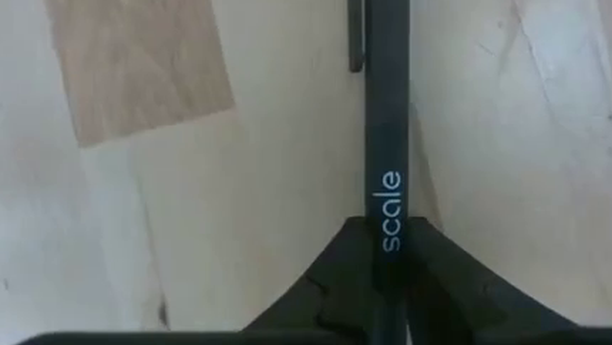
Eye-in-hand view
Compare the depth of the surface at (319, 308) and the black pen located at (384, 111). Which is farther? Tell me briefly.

The black pen located at (384, 111).

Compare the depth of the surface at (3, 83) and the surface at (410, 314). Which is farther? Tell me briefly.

The surface at (3, 83).

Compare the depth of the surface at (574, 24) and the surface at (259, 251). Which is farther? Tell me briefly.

The surface at (259, 251).

